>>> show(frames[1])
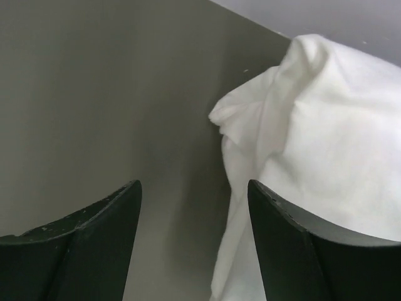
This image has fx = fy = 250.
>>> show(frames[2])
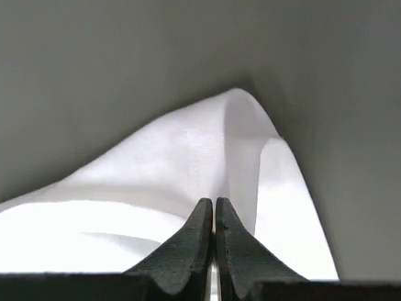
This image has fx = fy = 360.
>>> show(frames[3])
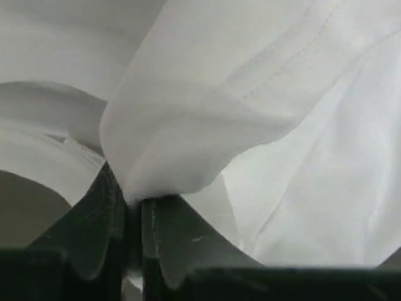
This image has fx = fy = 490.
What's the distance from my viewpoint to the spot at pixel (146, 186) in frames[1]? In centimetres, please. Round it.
20 cm

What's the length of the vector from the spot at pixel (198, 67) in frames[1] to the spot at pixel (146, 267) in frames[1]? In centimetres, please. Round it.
17 cm

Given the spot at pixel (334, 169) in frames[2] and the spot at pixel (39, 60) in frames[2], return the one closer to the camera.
The spot at pixel (334, 169) in frames[2]

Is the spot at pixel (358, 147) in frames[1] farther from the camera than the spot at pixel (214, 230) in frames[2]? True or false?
True

